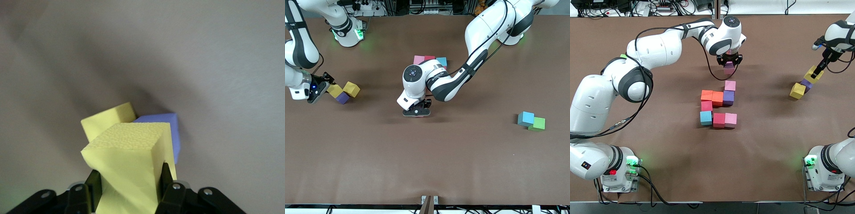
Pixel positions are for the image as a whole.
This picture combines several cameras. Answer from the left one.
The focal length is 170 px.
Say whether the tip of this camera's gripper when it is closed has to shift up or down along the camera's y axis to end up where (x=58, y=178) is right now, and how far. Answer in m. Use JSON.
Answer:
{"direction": "down", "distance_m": 0.094}

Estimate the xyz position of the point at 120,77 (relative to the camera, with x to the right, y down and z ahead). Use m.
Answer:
(-0.038, -0.051, 0.290)

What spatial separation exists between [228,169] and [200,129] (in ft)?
0.241

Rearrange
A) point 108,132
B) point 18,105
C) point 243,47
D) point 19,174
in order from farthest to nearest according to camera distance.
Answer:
1. point 19,174
2. point 18,105
3. point 243,47
4. point 108,132

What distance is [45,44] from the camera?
324 millimetres

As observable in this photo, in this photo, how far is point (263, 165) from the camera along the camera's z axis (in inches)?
9.75

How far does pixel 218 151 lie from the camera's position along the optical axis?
26.3 cm

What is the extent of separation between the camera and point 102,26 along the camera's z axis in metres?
0.285

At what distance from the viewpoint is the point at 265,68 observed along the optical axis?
228mm

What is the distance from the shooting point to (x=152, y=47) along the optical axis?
0.267 meters

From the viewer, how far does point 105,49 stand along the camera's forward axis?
0.950 ft

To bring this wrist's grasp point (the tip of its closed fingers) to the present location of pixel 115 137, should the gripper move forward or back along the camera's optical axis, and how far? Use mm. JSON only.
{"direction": "back", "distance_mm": 23}

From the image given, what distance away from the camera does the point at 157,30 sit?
260mm

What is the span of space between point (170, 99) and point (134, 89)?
6.3cm

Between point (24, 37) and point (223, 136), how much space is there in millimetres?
404

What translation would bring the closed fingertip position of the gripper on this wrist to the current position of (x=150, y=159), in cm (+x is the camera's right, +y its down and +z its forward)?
(1.6, -2.5, -4.9)

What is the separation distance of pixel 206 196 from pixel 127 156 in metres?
0.055

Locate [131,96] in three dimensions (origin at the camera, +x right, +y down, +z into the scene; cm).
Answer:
(-2.1, -2.0, 29.0)

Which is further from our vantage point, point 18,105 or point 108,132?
point 18,105

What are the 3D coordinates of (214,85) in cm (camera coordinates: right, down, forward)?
(10.4, -3.2, 25.0)

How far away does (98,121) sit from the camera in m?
0.249

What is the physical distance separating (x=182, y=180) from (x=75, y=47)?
297mm

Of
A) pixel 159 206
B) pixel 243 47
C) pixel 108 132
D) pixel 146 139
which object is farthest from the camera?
pixel 243 47

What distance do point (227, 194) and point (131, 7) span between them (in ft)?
1.078

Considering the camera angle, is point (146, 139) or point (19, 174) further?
point (19, 174)

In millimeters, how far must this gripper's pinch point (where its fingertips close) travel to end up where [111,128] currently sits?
44

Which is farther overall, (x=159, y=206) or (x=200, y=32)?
(x=200, y=32)
